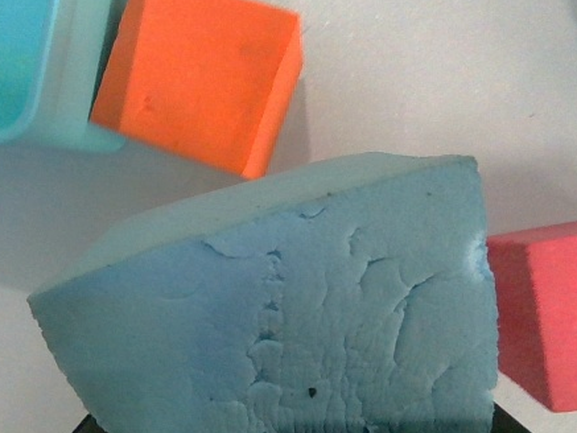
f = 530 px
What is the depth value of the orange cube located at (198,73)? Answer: Around 7.6 inches
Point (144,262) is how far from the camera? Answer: Around 2.7 inches
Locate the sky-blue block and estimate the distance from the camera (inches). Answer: (316,318), 2.9 inches
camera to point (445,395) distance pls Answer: Around 2.9 inches
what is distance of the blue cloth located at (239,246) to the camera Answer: I don't see the blue cloth anywhere in the frame.
